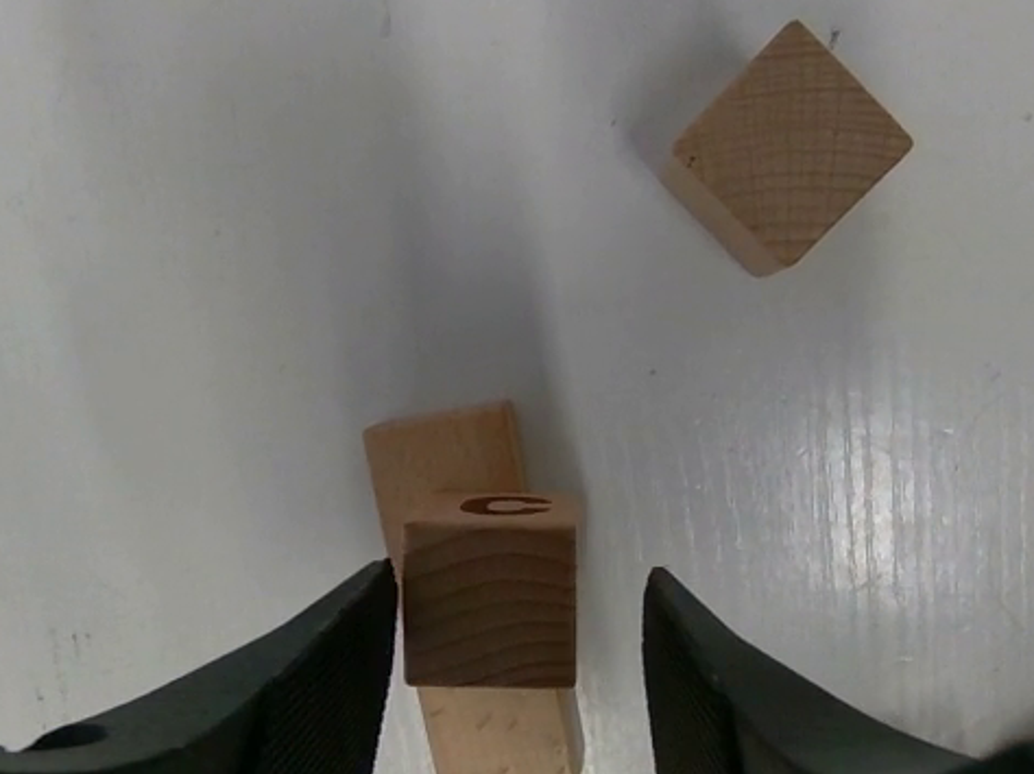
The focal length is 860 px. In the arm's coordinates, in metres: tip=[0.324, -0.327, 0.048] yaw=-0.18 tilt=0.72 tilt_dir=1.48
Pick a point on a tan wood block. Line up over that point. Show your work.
Tan wood block: at (505, 748)
Spot straight below the gripper: (514, 584)
Offset right in the image ~ -0.005 m
Offset up in the image ~ -0.045 m
Image right, in the arm's axes = (cos(yaw), sin(yaw)) = (cos(-0.18), sin(-0.18)) = (0.984, -0.179)
Image up, in the arm's axes = (-sin(yaw), cos(yaw)) = (0.179, 0.984)
Move = offset right * image right + offset up * image up = -0.005 * (0.984, -0.179) + (-0.045) * (0.179, 0.984) = (-0.013, -0.043) m
Target = tip + move = (0.324, -0.327) + (-0.013, -0.043) = (0.311, -0.370) m
Distance to move = sqrt((-0.013)**2 + (-0.043)**2) = 0.045 m
Lined up before the move (within 0.02 m)? 0.045 >= 0.02, so no
